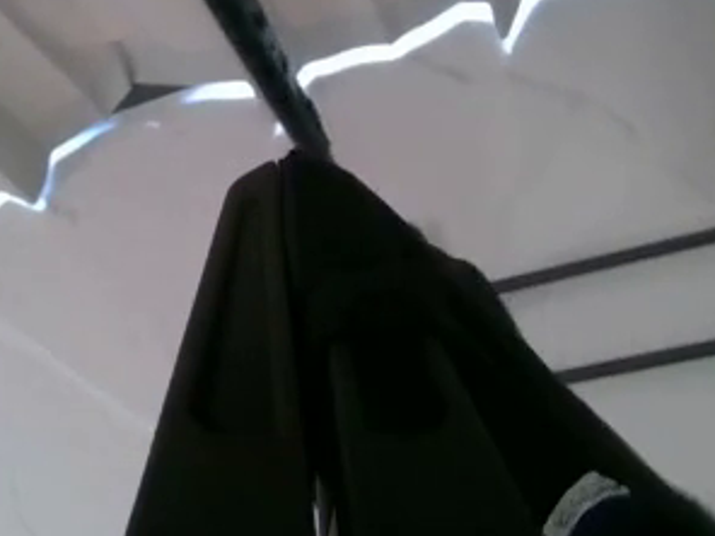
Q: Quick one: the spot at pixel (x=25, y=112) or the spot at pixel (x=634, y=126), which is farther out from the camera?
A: The spot at pixel (x=25, y=112).
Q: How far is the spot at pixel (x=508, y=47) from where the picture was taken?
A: 1.27 meters.
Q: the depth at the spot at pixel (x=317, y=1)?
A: 1.33 meters.
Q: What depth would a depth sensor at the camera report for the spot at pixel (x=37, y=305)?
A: 1.28 meters.
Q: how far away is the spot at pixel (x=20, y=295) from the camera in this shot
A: 1.30 meters.
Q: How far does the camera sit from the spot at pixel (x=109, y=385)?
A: 1.16 meters.
